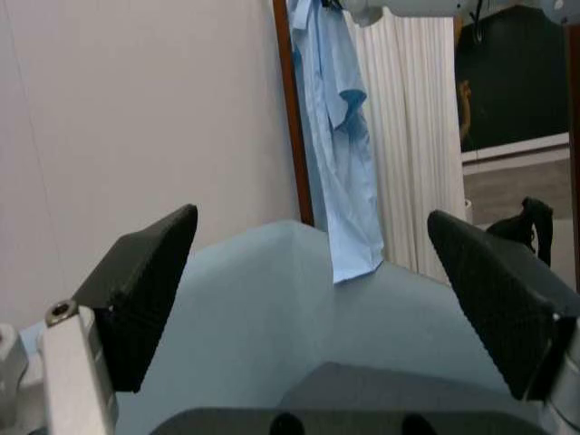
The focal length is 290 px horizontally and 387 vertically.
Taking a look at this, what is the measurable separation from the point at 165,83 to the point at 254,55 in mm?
379

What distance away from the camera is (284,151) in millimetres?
1163

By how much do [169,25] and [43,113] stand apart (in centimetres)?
36.9

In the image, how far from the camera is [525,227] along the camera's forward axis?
1670 mm

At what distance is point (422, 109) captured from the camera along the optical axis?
1081 millimetres

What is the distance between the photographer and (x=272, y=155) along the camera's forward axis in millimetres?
1109

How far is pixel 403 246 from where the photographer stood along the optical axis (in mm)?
1232

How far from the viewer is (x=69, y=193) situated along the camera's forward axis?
0.622 m

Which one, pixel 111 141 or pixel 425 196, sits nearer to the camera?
pixel 111 141

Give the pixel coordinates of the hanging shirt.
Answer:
[341,137]

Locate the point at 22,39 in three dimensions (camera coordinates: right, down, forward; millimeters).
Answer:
(-524, -265, 576)

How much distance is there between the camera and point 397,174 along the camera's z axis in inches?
46.07

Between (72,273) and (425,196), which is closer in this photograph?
(72,273)

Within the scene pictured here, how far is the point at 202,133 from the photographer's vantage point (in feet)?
2.886

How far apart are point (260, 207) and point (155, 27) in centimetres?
51.5

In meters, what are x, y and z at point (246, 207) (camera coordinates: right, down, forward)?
(-0.137, -0.027, 1.000)

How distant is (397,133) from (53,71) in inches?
41.62
